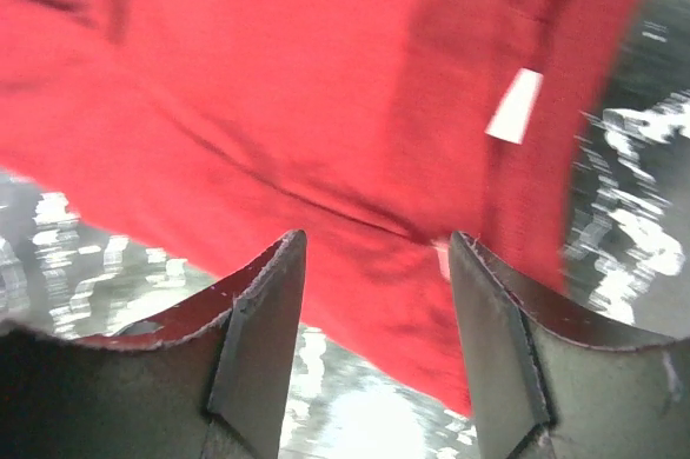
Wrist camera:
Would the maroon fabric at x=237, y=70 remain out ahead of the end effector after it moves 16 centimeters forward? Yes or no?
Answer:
no
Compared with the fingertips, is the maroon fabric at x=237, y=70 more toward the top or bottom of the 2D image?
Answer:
The maroon fabric at x=237, y=70 is nearer the top of the 2D image than the fingertips.
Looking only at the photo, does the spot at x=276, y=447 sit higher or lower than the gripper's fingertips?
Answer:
In the photo, the spot at x=276, y=447 appears lower than the gripper's fingertips.
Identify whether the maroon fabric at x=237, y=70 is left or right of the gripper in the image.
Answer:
The answer is left.
